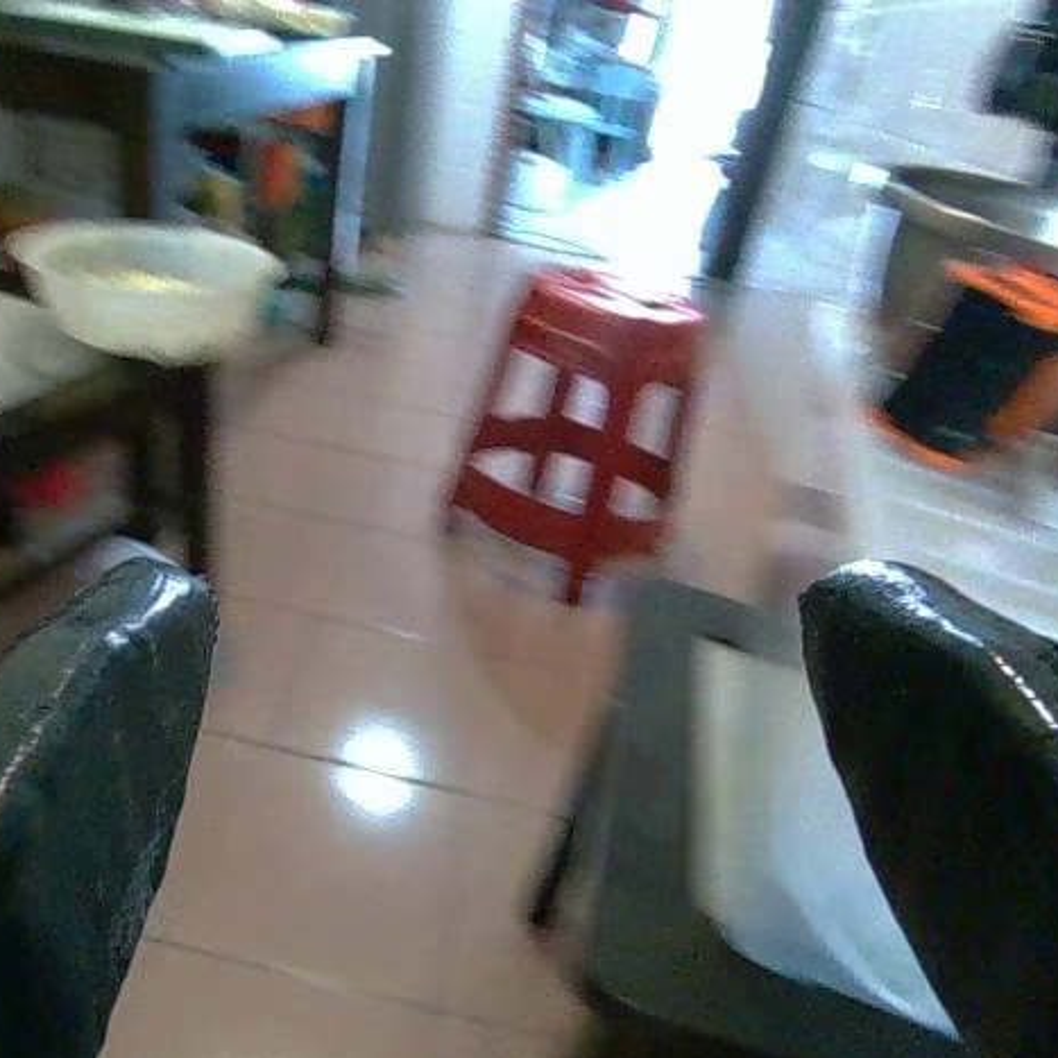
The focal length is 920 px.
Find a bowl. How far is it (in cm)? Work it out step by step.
Location: (157, 293)
Opposite edges: (26, 279), (263, 304)
Size in pixels = √((263 - 26)² + (304 - 279)²) = 238 px
True size ≈ 24.8 cm
Distance from the camera = focal length × true size / size in pixels = 920 × 24.8 / 238 = 95.9 cm
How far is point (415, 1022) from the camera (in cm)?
86.3
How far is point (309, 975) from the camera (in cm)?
88.8
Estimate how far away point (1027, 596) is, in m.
0.341
